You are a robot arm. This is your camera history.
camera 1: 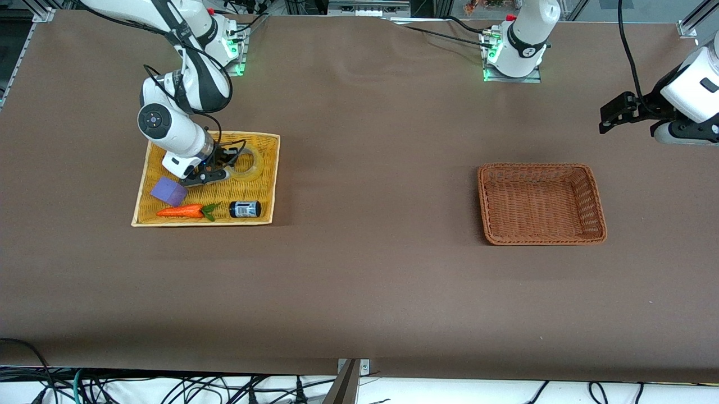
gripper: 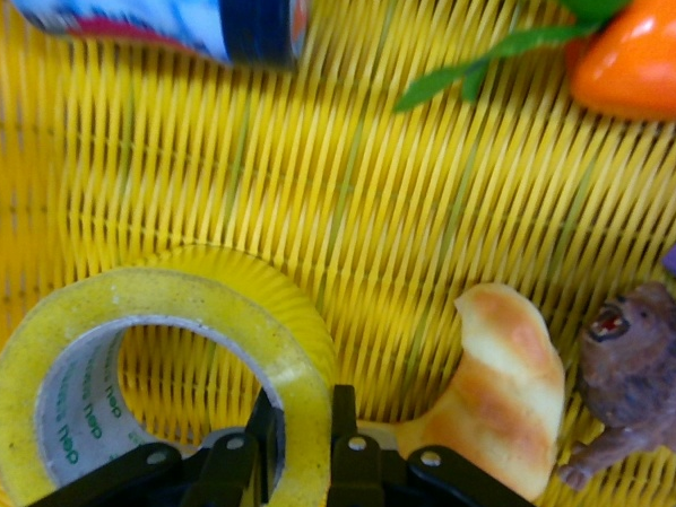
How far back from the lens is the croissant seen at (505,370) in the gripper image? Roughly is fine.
16cm
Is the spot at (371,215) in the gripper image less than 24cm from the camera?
yes
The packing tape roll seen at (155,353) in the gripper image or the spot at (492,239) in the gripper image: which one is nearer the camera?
the spot at (492,239) in the gripper image
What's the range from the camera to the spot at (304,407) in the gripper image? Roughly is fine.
14cm
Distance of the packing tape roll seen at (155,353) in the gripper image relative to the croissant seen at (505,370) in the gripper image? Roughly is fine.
15cm
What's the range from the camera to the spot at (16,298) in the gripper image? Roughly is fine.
18cm
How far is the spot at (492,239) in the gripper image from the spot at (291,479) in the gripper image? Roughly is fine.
11cm
